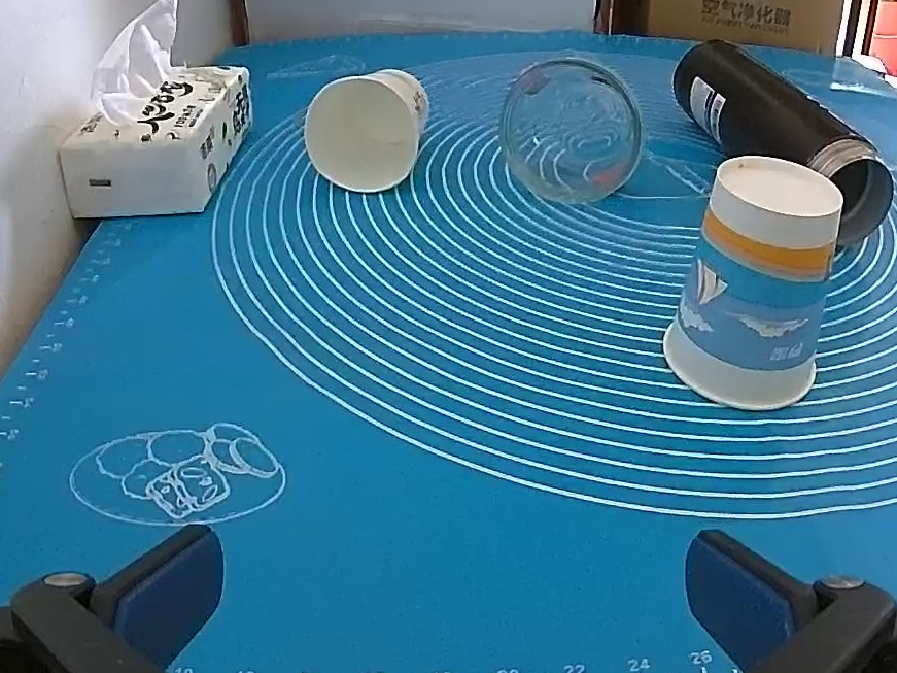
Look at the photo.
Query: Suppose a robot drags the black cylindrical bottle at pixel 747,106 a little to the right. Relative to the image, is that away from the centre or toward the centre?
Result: away from the centre
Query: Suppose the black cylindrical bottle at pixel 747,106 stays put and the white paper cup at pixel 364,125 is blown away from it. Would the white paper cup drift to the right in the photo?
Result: no
